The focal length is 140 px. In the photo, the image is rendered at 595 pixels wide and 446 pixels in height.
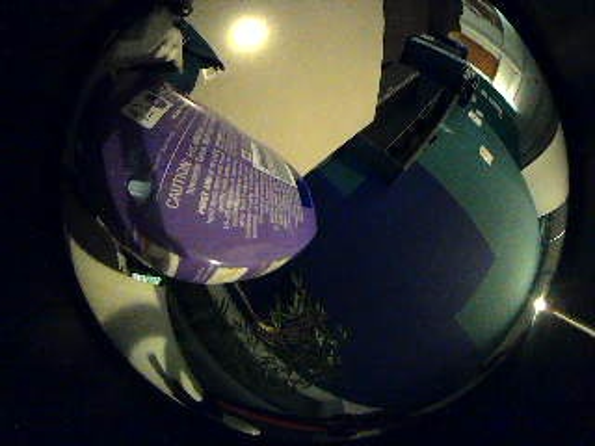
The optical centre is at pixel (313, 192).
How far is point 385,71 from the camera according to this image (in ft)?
4.28

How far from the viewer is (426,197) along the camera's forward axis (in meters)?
1.17

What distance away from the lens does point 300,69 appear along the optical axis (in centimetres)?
27.3

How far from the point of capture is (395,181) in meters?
1.14

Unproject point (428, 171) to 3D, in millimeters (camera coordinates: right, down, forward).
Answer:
(1227, -169, 1249)

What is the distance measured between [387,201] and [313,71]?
4.319ft

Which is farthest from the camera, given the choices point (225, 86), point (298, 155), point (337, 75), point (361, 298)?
point (361, 298)

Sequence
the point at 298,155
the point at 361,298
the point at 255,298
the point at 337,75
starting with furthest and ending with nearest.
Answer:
the point at 255,298, the point at 361,298, the point at 298,155, the point at 337,75

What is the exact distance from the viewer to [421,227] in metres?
1.11

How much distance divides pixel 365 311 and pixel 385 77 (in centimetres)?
256.5

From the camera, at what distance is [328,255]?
4.325 ft

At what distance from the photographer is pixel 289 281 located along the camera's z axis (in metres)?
1.26

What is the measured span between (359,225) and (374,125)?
0.97 meters

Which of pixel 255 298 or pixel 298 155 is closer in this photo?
pixel 298 155

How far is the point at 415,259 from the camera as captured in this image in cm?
103.4

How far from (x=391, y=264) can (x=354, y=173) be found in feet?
3.35

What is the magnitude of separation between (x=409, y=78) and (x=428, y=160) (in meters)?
1.02

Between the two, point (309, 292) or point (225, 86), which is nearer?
point (225, 86)

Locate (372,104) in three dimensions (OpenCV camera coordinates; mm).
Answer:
(272, -395, 577)

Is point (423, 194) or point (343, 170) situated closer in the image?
point (423, 194)

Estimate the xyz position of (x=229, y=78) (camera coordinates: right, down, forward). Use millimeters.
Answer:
(-167, -210, 195)

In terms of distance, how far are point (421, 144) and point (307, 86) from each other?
3.769 ft

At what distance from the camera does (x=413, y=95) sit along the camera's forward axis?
3.890 feet
